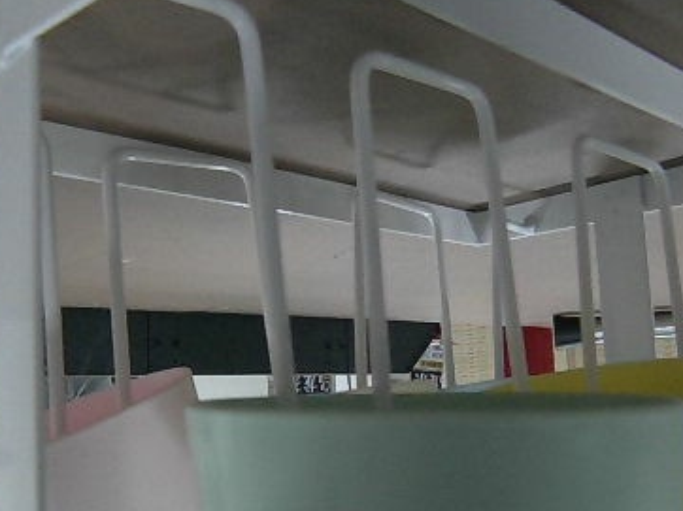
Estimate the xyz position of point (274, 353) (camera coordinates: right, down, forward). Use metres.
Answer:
(-0.011, 0.017, 0.147)

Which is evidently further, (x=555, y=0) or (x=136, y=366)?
(x=136, y=366)

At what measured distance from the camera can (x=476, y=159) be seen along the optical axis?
290 mm

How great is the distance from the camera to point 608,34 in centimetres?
19.0

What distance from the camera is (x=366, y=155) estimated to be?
0.551 feet

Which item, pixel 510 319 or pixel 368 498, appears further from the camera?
pixel 510 319

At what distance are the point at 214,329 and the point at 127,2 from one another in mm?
514

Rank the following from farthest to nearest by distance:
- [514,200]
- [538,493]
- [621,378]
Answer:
[514,200] → [621,378] → [538,493]

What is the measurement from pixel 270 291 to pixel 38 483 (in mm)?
50

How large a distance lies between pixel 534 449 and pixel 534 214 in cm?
25.8

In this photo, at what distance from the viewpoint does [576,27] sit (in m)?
0.18

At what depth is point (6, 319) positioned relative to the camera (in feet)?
0.51

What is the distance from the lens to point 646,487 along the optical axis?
0.10 metres

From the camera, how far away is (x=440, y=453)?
97 millimetres

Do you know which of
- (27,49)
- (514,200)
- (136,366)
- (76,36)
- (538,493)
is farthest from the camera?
(136,366)

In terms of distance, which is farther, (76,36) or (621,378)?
(621,378)

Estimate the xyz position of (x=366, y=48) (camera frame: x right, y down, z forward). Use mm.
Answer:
(6, -46, 198)

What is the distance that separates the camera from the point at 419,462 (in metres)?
0.10

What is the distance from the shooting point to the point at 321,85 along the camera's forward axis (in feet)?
0.72

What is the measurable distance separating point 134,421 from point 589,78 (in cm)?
11.8

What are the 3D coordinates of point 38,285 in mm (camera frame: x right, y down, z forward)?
(-52, 5, 152)

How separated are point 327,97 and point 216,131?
0.04 m

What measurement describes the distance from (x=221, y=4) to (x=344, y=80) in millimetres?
72
